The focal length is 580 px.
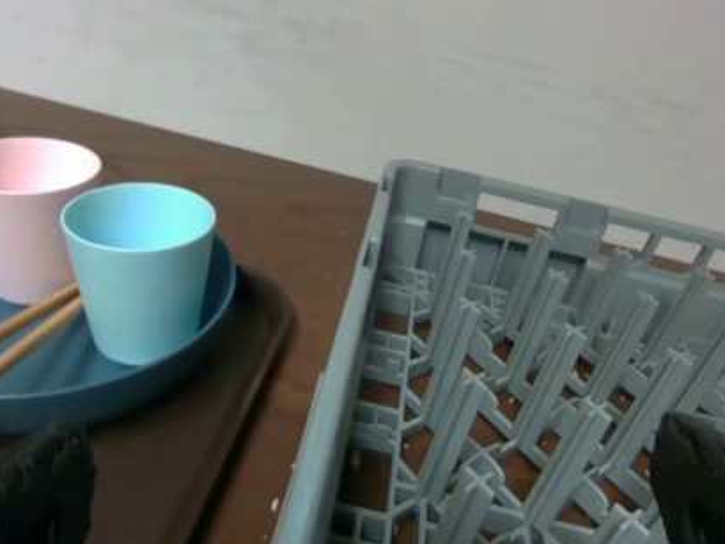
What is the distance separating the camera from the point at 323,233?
19.73 inches

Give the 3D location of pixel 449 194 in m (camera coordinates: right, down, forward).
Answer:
(0.062, -0.056, 0.408)

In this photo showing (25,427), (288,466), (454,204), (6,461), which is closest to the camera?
(6,461)

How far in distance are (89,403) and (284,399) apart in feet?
0.357

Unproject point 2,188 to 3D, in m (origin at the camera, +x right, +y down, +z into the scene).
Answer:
(-0.209, -0.048, 0.329)

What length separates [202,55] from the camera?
0.578 metres

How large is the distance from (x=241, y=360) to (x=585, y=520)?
0.205 metres

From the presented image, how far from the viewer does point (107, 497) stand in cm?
25.7

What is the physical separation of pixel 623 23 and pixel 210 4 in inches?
15.12

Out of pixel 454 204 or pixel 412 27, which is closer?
pixel 454 204

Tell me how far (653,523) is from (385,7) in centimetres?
45.7

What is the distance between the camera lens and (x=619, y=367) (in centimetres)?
36.2

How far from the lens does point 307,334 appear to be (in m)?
0.383

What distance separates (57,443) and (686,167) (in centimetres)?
59.7

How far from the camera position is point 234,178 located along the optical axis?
55.5cm

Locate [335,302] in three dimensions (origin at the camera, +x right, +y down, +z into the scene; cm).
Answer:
(-1.9, 2.2, 41.8)

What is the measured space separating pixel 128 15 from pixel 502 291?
46.0cm

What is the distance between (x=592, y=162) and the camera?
56.2 centimetres

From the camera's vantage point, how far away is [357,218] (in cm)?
53.5

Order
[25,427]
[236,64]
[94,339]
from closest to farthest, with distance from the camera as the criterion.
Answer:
[25,427]
[94,339]
[236,64]

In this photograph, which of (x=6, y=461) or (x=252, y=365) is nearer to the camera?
(x=6, y=461)

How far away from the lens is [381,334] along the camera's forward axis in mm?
381

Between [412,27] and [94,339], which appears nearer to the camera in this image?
[94,339]
